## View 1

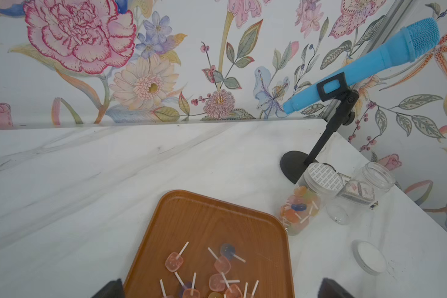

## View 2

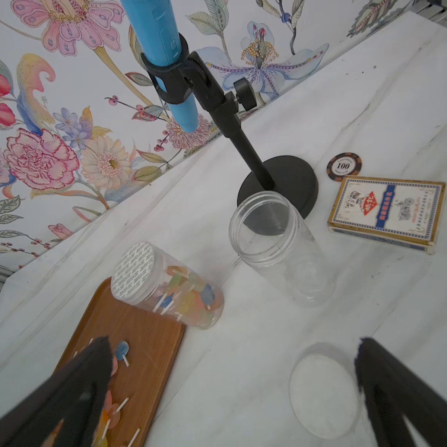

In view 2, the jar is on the left.
